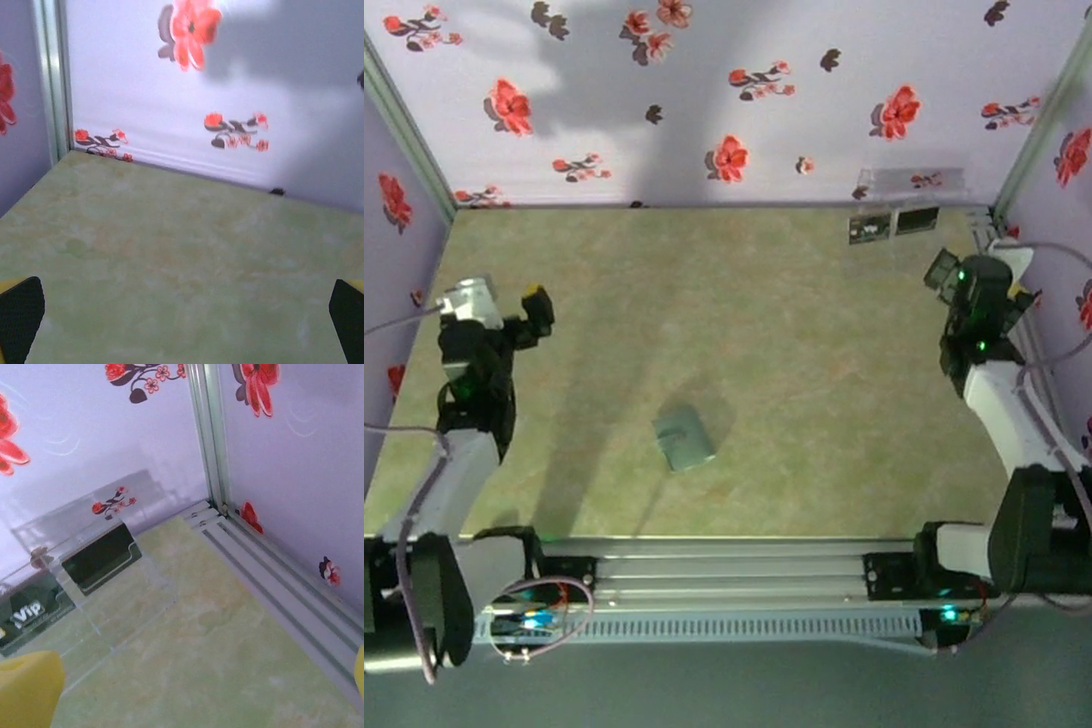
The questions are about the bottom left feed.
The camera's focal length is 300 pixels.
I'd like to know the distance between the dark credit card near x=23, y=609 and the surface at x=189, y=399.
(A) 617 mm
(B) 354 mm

B

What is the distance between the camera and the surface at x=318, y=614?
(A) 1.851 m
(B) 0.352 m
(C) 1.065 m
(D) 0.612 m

B

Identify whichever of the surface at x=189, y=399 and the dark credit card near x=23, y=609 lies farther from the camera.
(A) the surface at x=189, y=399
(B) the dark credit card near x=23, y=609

A

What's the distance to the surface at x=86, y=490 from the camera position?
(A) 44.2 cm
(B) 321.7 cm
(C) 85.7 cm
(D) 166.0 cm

A

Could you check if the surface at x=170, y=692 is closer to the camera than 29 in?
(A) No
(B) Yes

B

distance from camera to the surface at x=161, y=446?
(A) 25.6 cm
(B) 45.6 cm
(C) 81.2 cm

B

